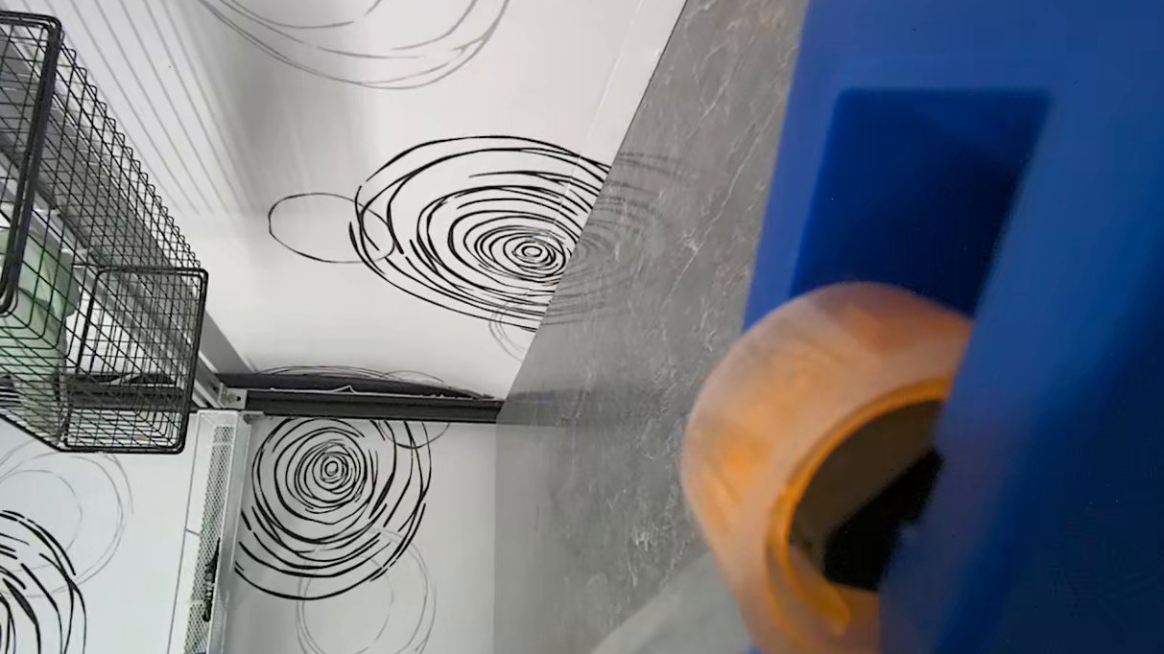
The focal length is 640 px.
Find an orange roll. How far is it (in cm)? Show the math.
Position in the image: (779, 482)
Endpoints: (759, 649), (854, 284)
Size in pixels = sqrt((854 - 759)^2 + (649 - 284)^2) = 377 px
Actual size ≈ 4.1 cm
Distance from the camera = focal length * actual size / size in pixels = 640 * 4.1 / 377 = 7.0 cm
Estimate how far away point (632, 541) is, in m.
0.343
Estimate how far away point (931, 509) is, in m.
0.061
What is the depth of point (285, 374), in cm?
96.3
